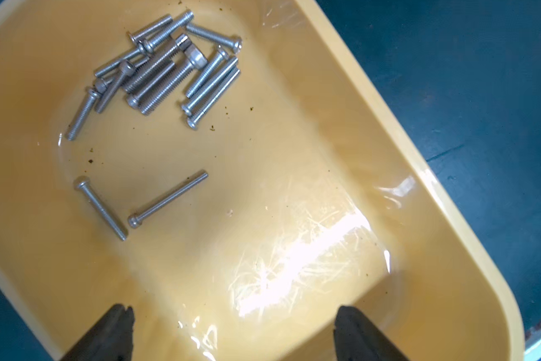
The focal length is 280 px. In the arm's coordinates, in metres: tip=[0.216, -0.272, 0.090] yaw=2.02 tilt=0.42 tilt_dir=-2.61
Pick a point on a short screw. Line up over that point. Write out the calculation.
Short screw: at (192, 120)
Where the gripper would land: (239, 245)
Error right in the image ≈ -0.028 m
Error up in the image ≈ 0.071 m
Image right, in the arm's axes = (cos(yaw), sin(yaw)) = (cos(2.02), sin(2.02)) = (-0.434, 0.901)
Image up, in the arm's axes = (-sin(yaw), cos(yaw)) = (-0.901, -0.434)
Move = error right × image right + error up × image up = -0.028 × (-0.434, 0.901) + 0.071 × (-0.901, -0.434) = (-0.052, -0.056) m
Goal = tip + move = (0.216, -0.272) + (-0.052, -0.056) = (0.164, -0.328) m
Distance to move = √((-0.052)² + (-0.056)²) = 0.076 m
Lined up to begin with (within 0.02 m)? 0.076 ≥ 0.02, so no
